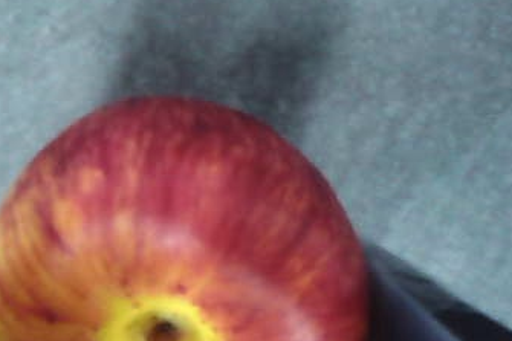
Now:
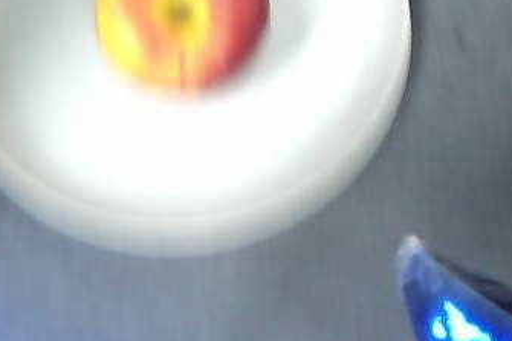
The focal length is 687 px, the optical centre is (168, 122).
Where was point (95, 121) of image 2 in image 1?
out of view
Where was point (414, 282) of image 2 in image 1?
on the gripper
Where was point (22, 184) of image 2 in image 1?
out of view
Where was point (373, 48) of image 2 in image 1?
out of view
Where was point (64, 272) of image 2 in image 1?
out of view
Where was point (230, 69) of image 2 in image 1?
out of view
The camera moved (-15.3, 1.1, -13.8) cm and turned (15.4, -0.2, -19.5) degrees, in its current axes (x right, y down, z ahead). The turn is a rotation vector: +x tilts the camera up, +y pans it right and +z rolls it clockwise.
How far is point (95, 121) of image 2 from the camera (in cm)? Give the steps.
In image 1: out of view, so can't triangulate
Estimated depth ≈ 31.2 cm
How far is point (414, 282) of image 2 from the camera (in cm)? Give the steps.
In image 1: it moves with the camera, so can't triangulate
Estimated depth ≈ 12.6 cm
